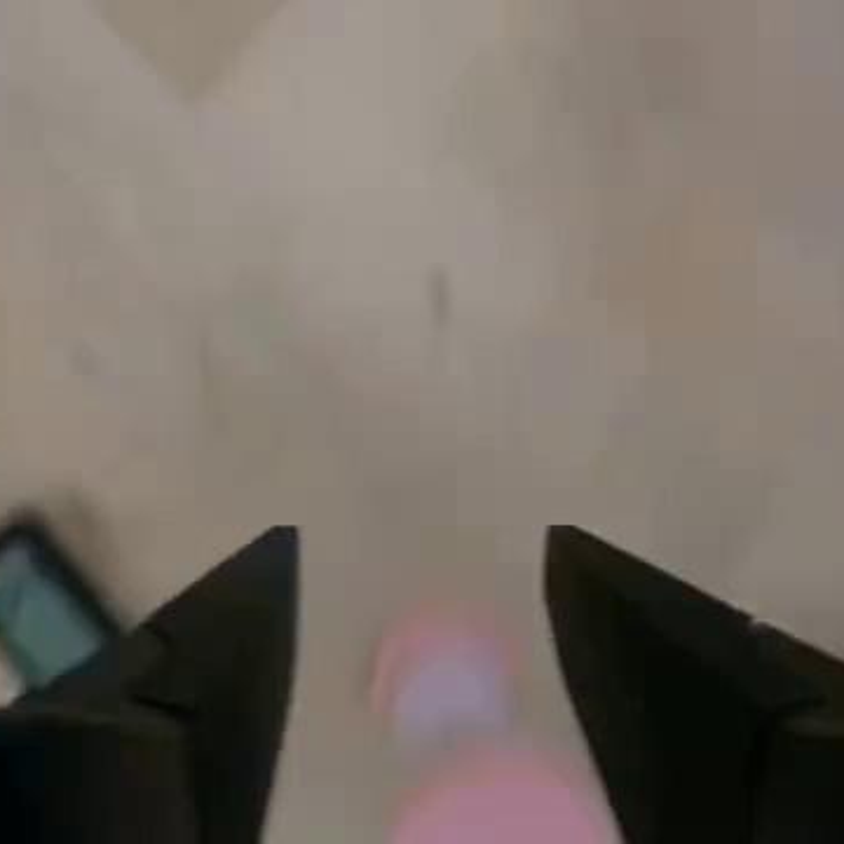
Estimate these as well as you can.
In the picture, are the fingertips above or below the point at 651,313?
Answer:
below
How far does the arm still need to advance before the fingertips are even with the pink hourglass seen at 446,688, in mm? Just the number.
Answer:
98
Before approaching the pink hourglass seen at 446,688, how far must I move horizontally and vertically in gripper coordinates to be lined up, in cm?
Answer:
right: 2.0 / down: 10.5
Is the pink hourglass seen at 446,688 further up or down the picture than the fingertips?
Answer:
down
